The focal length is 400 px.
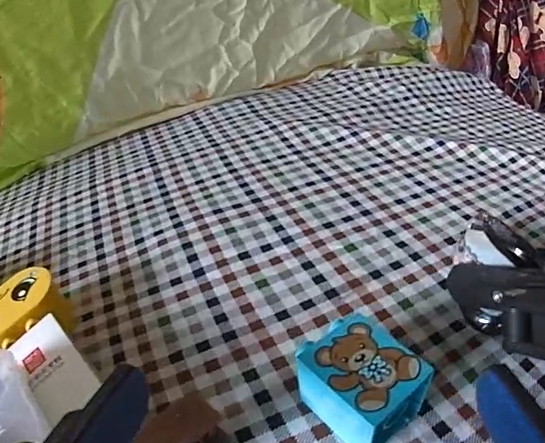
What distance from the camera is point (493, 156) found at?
0.290 m

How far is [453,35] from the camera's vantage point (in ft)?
1.746

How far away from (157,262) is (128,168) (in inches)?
5.33

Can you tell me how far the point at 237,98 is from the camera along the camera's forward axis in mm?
421

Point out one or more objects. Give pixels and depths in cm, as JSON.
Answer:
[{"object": "blue bear block", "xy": [366, 387], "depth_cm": 11.9}]

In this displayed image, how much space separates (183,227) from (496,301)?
0.609 feet

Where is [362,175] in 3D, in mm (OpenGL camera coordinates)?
(65, 34, -285)

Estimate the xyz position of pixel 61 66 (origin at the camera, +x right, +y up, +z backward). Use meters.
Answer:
(-0.192, 0.141, -0.305)

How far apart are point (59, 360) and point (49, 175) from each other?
0.267 m

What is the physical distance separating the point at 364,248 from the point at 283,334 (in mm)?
73

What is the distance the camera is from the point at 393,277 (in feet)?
0.654

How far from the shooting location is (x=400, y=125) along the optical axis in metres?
0.354

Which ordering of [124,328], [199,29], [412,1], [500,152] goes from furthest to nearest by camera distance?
[412,1], [199,29], [500,152], [124,328]

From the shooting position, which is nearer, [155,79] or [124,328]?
[124,328]

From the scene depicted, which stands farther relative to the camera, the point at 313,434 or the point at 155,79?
the point at 155,79

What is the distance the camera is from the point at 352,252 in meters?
0.218

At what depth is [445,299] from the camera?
0.599 feet

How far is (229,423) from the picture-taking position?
14.4cm
